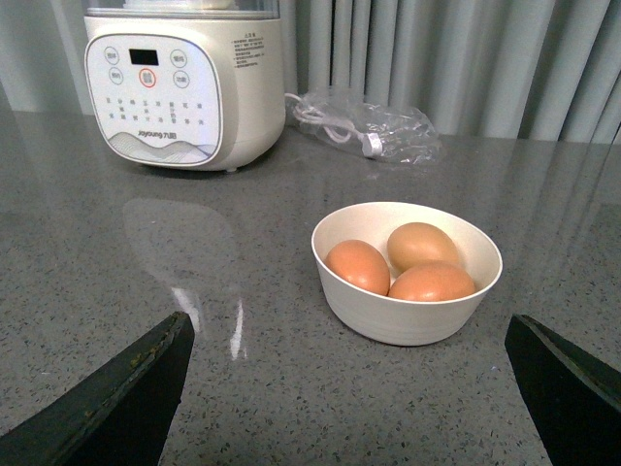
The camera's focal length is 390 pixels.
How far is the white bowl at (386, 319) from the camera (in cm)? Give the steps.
True span ≈ 10.6 cm
Edge pixels: (319, 273), (500, 273)
Span in the image = 500 − 319 = 181 px
Distance from the camera = focal length × true span ÷ span in the image = 390 × 10.6 ÷ 181 = 22.8 cm
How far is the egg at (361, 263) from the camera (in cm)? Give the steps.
True span ≈ 4.2 cm
Edge pixels: (332, 249), (390, 278)
Span in the image = √((390 − 332)² + (278 − 249)²) = 65 px
Distance from the camera = focal length × true span ÷ span in the image = 390 × 4.2 ÷ 65 = 25.2 cm
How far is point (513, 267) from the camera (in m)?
0.312
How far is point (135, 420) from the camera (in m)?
0.075
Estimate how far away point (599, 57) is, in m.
0.570
